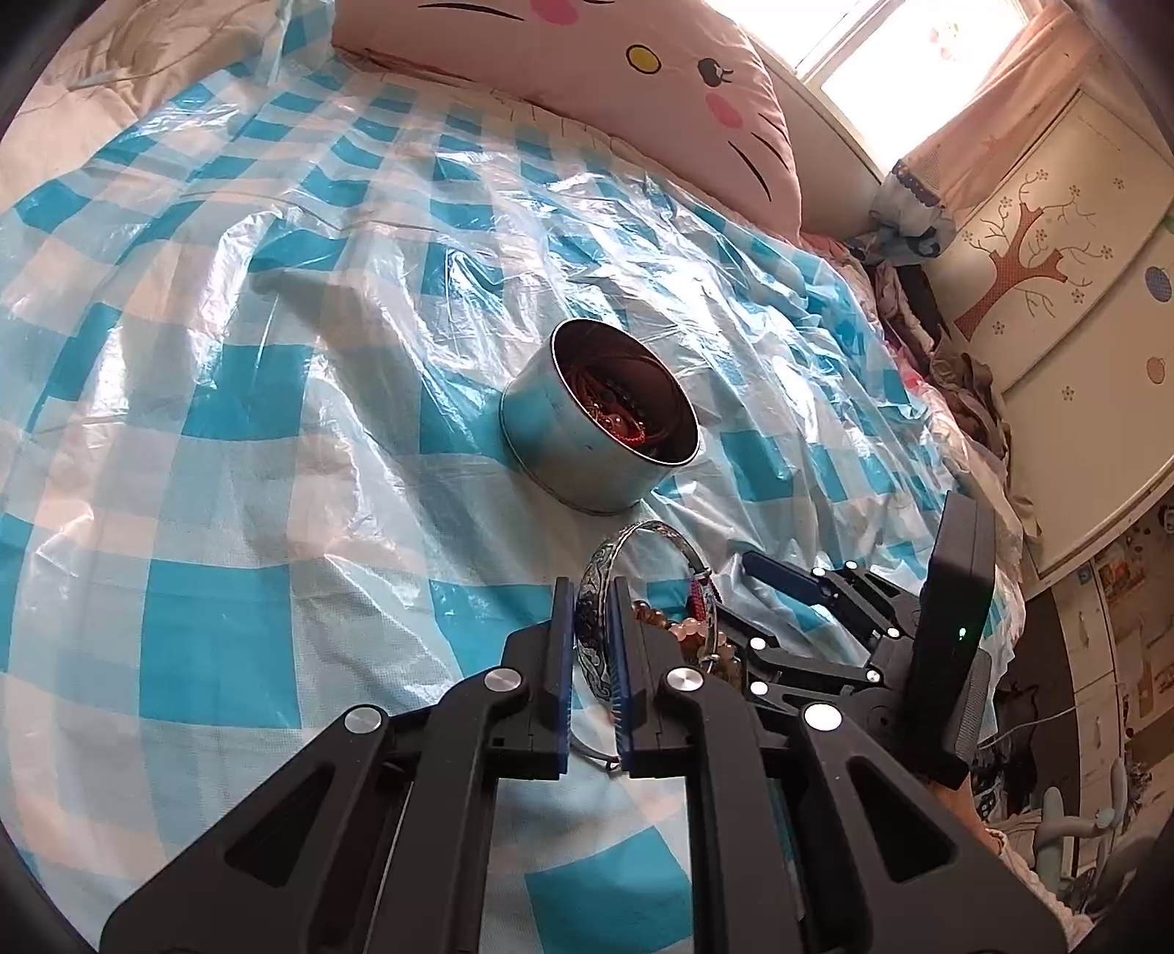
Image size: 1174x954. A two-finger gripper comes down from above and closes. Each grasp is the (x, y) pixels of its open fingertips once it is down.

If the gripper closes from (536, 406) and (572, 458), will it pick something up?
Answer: No

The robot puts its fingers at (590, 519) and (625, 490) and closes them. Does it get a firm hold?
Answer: No

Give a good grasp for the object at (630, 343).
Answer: [[526, 341], [572, 379]]

